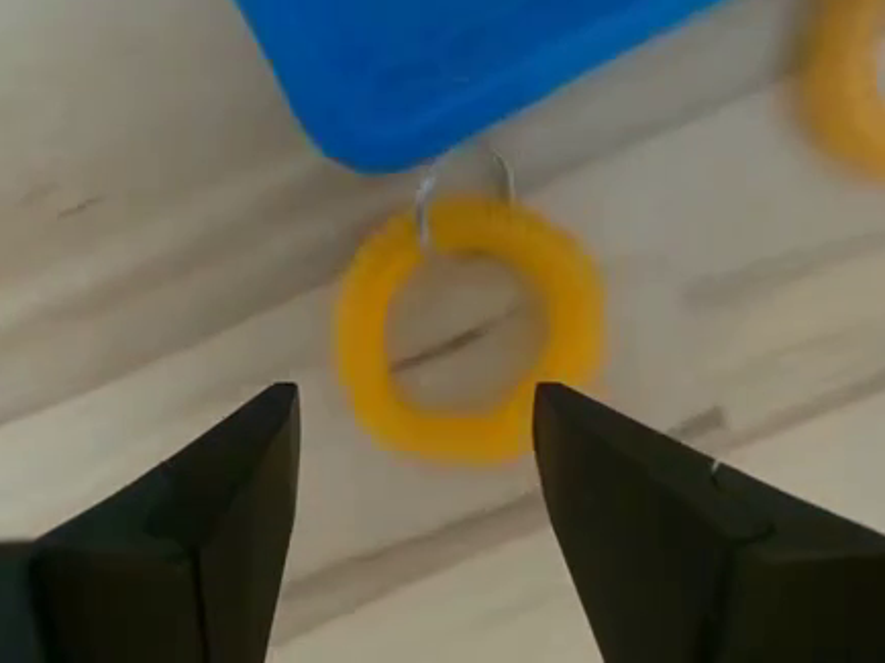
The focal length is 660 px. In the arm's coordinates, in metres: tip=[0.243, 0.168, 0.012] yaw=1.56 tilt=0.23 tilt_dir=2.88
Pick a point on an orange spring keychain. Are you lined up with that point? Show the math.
Orange spring keychain: at (461, 225)
Spot straight below the gripper: (402, 377)
Error right in the picture ≈ 0.011 m
Error up in the picture ≈ 0.031 m
Picture right, in the arm's axes = (cos(yaw), sin(yaw)) = (cos(1.56), sin(1.56)) = (0.011, 1.000)
Picture up, in the arm's axes = (-sin(yaw), cos(yaw)) = (-1.000, 0.011)
Move = error right · picture right + error up · picture up = 0.011 · (0.011, 1.000) + 0.031 · (-1.000, 0.011) = (-0.031, 0.011) m
Goal = tip + move = (0.243, 0.168) + (-0.031, 0.011) = (0.212, 0.179) m
Length of the move = √((-0.031)² + 0.011²) = 0.033 m
Lined up (within 0.02 m)? 0.033 ≥ 0.02, so no
